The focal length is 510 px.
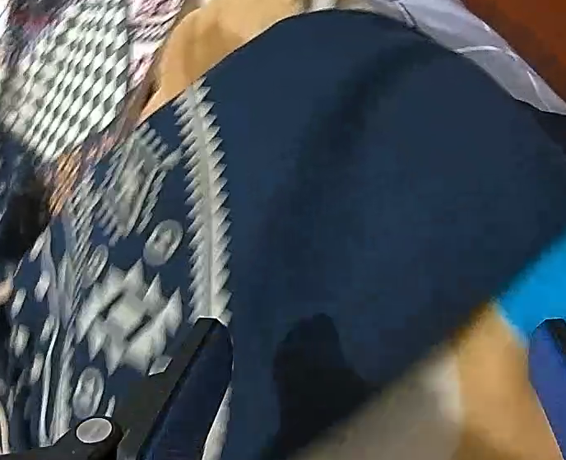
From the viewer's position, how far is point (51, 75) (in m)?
0.447

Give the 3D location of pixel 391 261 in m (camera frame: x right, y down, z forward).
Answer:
(0.030, 0.009, 0.138)

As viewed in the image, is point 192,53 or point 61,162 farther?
point 61,162

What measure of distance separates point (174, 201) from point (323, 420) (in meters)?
0.093

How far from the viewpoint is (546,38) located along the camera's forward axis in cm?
67.4

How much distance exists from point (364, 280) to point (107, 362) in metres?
0.092

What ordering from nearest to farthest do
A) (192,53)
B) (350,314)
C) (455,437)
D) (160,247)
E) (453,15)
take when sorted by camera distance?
(455,437) < (350,314) < (160,247) < (192,53) < (453,15)

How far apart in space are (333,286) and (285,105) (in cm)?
7.1

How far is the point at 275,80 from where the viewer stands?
0.185m

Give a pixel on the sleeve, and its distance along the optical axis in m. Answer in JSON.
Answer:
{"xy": [384, 184], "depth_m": 0.151}

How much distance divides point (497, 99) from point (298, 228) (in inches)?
2.99

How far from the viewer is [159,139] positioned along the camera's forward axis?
0.199 m

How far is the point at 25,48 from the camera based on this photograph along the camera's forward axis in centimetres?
48.6

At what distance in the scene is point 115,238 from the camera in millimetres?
185

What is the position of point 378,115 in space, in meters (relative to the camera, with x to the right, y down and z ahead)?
(0.031, -0.037, 0.161)

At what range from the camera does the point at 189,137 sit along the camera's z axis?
0.625 feet

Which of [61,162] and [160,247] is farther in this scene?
[61,162]

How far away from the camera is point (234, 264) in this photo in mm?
158
